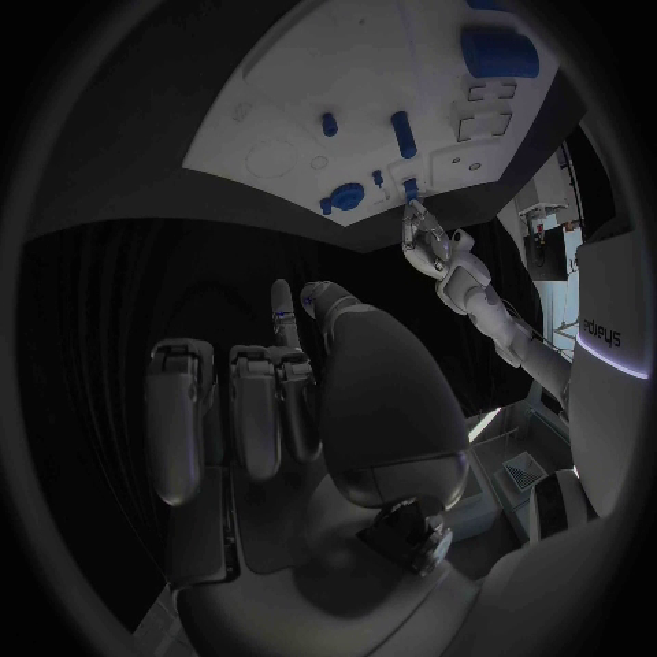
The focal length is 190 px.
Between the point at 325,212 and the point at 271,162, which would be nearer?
the point at 271,162

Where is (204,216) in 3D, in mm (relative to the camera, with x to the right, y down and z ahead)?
(-197, -148, 248)

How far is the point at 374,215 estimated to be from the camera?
41.8 cm

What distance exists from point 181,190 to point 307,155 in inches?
6.59

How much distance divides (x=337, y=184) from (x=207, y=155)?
0.632ft

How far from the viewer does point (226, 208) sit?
25.2 centimetres

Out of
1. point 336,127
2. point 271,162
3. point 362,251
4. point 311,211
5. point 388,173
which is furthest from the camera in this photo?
point 362,251

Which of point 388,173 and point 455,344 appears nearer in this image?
point 388,173

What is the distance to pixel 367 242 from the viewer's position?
685 mm

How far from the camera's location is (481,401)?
1004 mm

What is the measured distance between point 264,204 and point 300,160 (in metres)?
0.109

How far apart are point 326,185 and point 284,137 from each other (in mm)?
120

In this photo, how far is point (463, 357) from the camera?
97.5 cm

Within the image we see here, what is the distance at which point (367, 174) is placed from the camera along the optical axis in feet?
0.806

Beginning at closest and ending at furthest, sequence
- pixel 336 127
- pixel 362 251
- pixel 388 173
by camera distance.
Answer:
pixel 336 127 < pixel 388 173 < pixel 362 251

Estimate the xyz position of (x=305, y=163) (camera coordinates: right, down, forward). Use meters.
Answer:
(-0.022, -0.168, 0.199)

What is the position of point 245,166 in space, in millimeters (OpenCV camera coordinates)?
(-92, -154, 175)

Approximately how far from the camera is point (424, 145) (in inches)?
7.07

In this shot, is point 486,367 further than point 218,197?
Yes

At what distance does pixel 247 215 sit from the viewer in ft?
0.963

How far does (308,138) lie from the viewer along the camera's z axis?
0.528ft

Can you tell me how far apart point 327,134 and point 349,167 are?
0.112 meters

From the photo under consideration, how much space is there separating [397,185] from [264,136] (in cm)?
23.2
